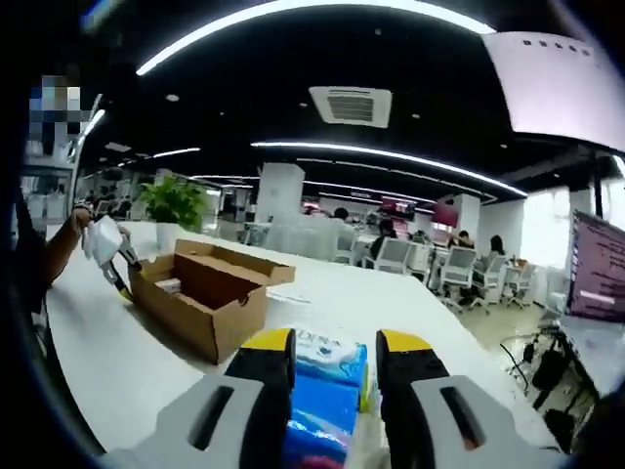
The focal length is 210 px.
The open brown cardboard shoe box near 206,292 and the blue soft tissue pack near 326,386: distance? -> 35.2 centimetres
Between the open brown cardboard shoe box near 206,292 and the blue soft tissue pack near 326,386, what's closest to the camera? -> the blue soft tissue pack
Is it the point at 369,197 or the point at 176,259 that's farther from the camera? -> the point at 369,197
